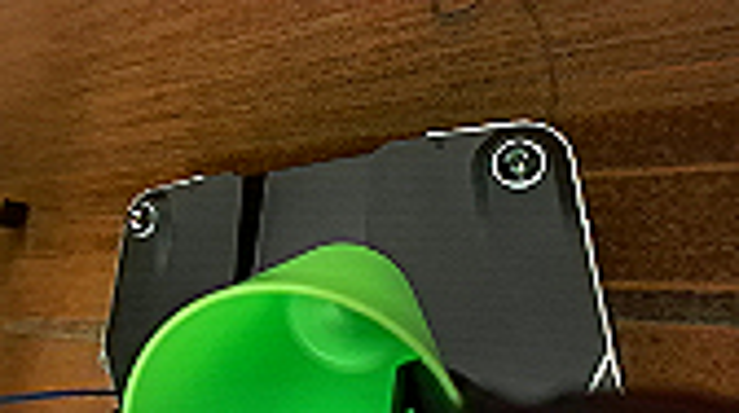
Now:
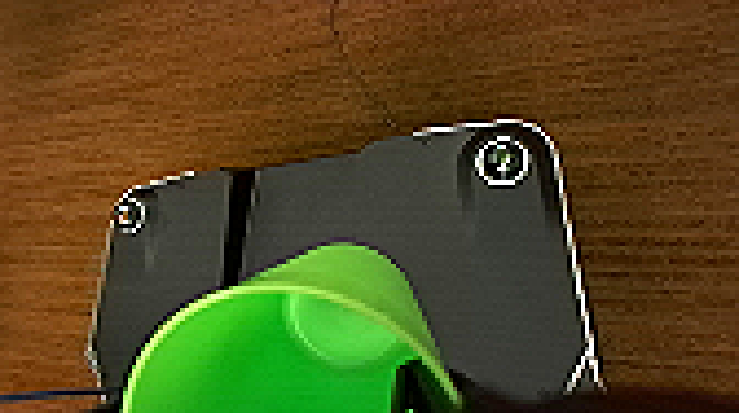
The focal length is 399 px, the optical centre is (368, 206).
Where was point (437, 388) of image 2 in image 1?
on the gripper
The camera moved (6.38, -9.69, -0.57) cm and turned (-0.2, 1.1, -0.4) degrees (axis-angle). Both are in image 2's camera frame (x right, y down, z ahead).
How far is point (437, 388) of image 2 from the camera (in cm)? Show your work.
Match in image 1: it moves with the camera, so can't triangulate
Estimated depth ≈ 9.8 cm
